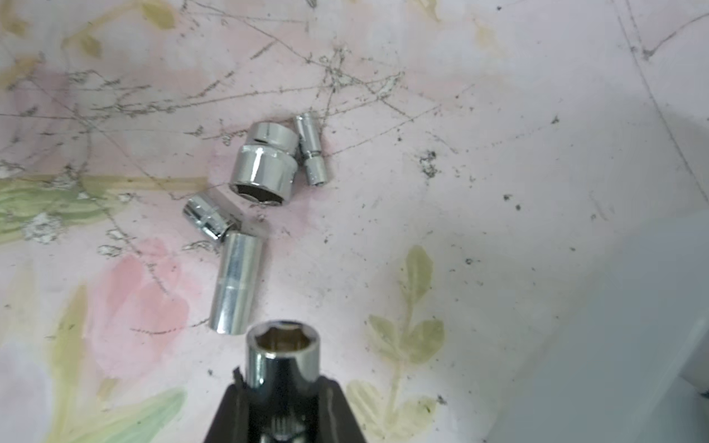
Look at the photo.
Do you think the bench at 501,34 or the socket at 284,359 is closer to the camera? Answer in a sentence. The socket is closest.
I'd like to know the distance between the socket at 284,359 and the bench at 501,34. Answer in a sentence. It's about 19.7 centimetres.
What's the straight distance from the point at 1,27 over to the point at 27,105? Tell me briefly. Around 6.3 centimetres.
I want to know how far the point at 87,328 is from the camera. Answer in a sentence. I'd say 19.3 centimetres.
